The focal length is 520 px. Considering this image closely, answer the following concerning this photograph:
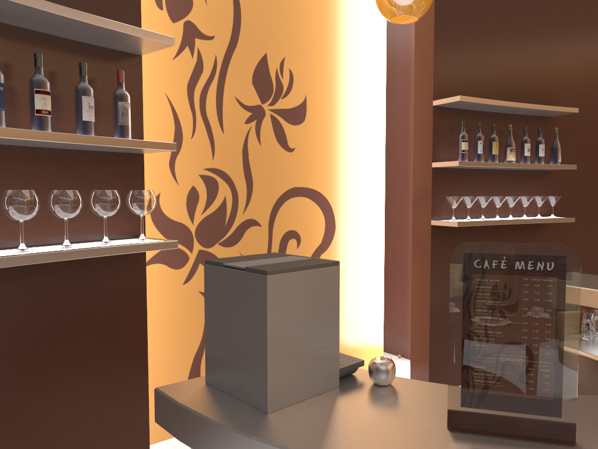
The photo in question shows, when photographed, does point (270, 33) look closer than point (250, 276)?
No

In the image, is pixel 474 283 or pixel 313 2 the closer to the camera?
pixel 474 283

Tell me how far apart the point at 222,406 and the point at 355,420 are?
1.08 feet

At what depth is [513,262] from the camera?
1.09 metres

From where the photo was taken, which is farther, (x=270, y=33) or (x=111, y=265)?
(x=270, y=33)

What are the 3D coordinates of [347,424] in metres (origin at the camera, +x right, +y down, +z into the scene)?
(0.11, 0.45, 1.16)

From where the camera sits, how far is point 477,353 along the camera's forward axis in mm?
1127

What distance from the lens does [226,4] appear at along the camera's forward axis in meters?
3.51

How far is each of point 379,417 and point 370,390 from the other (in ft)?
0.53

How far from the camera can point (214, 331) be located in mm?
1375

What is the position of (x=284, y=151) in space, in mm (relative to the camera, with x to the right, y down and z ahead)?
(-112, -549, 3880)

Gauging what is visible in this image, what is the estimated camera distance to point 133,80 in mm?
2340

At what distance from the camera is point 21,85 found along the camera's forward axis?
6.45 feet

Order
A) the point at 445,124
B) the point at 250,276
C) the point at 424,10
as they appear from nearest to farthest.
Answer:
1. the point at 250,276
2. the point at 424,10
3. the point at 445,124

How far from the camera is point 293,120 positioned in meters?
3.92

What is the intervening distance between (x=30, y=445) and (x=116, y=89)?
1508 mm

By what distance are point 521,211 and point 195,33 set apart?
114 inches

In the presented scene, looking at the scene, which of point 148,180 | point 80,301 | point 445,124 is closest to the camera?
point 80,301

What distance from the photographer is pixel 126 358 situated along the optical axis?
2.37m

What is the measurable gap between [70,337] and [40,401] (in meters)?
0.26

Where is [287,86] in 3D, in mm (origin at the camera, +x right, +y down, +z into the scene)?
(-89, -1031, 3868)

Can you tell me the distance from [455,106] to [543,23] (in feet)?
4.11

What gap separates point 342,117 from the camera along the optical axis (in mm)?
4236
